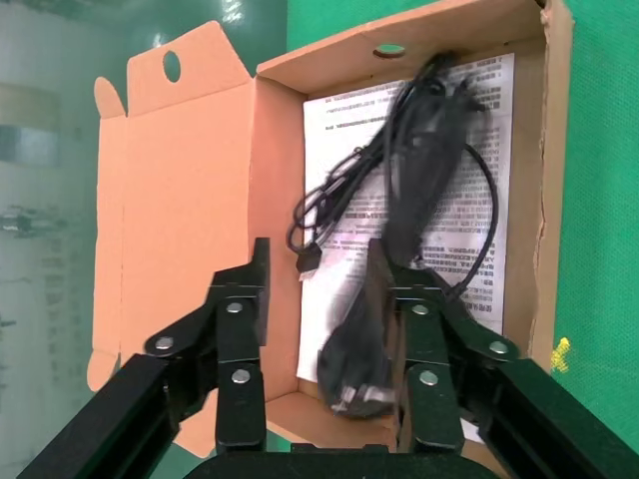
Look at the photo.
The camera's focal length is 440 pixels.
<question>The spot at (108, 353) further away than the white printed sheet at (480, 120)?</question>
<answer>yes</answer>
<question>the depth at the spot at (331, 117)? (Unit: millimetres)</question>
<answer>approx. 297 mm</answer>
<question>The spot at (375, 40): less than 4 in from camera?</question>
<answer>no</answer>
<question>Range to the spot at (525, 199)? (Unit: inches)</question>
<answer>approx. 8.5 in</answer>
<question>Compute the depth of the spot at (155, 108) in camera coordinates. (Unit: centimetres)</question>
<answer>approx. 37.1 cm</answer>
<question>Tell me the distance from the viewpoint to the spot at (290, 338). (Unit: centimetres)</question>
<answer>approx. 32.4 cm</answer>
